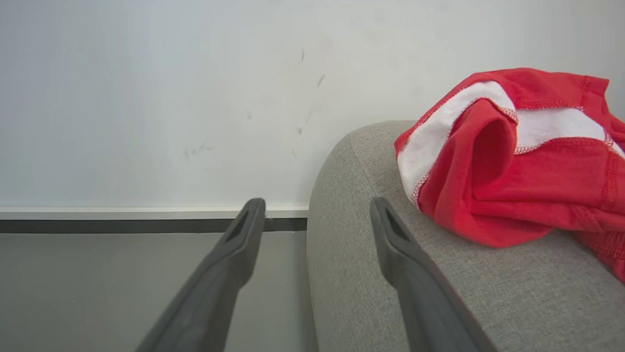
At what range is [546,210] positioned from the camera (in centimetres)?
14.2

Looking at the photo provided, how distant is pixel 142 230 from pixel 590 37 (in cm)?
93.9

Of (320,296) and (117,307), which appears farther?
(117,307)

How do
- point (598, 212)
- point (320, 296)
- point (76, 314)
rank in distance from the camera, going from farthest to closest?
point (76, 314) > point (320, 296) > point (598, 212)

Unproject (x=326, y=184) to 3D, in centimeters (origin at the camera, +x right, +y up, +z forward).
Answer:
(1.7, -1.1, 32.4)

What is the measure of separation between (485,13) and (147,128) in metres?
0.582

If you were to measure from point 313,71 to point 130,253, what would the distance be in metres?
0.493

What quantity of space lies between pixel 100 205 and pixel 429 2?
688 mm

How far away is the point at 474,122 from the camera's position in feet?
0.454

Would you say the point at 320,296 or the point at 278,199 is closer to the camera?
the point at 320,296

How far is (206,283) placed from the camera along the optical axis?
0.070m

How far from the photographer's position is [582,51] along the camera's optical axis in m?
0.446

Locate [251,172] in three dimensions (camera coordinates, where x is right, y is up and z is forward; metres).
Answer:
(-0.117, 0.007, 0.520)

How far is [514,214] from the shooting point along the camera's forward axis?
0.150m

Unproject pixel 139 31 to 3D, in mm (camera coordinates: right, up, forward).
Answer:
(-244, 204, 392)

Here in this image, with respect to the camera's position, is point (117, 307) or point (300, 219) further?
point (300, 219)

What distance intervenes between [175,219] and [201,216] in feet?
0.201

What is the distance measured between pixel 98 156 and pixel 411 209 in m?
0.536

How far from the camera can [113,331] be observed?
1.298ft

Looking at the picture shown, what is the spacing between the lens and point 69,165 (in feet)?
1.576

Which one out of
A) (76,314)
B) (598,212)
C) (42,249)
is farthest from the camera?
(42,249)

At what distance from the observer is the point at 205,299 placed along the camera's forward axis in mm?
65

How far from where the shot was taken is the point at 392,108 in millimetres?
481
